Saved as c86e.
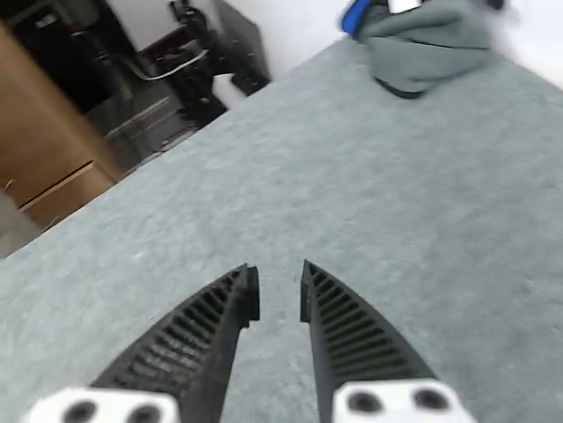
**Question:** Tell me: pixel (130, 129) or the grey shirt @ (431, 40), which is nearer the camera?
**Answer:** the grey shirt @ (431, 40)

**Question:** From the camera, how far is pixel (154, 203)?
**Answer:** approximately 46.4 cm

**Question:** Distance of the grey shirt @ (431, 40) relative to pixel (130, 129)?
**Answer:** approximately 113.4 cm

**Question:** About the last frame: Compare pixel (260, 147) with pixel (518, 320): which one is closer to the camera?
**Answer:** pixel (518, 320)

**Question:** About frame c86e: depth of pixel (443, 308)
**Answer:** approximately 33.6 cm

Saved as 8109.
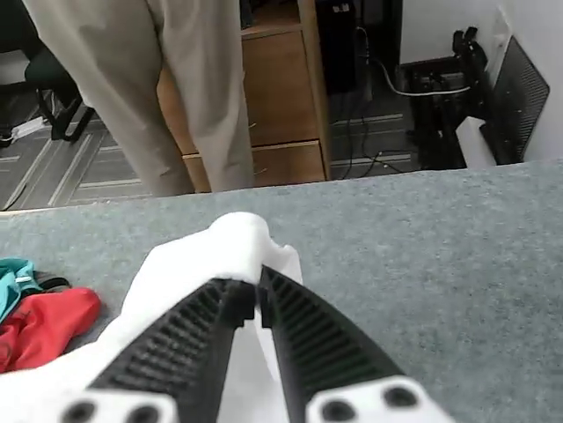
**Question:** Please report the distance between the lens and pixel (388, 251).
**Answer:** approximately 42.9 cm

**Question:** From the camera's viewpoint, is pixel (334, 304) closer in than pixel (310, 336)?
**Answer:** no

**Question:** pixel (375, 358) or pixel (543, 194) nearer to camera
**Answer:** pixel (375, 358)

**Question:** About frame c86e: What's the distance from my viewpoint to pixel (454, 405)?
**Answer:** approximately 7.4 cm

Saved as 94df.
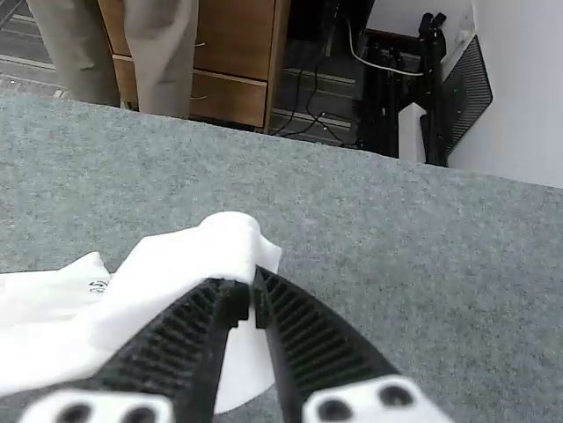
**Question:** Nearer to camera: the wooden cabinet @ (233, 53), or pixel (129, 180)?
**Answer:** pixel (129, 180)

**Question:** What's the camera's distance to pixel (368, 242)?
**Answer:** approximately 40.3 cm

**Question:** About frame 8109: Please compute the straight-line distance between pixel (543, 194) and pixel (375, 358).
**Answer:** approximately 41.8 cm

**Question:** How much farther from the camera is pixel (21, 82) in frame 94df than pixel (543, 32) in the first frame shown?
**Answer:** 82.7 cm

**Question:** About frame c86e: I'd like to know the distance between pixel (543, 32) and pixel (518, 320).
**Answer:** approximately 29.1 cm

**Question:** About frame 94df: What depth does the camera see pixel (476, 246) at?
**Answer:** approximately 40.2 cm

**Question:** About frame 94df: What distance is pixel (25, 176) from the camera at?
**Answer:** approximately 43.8 cm

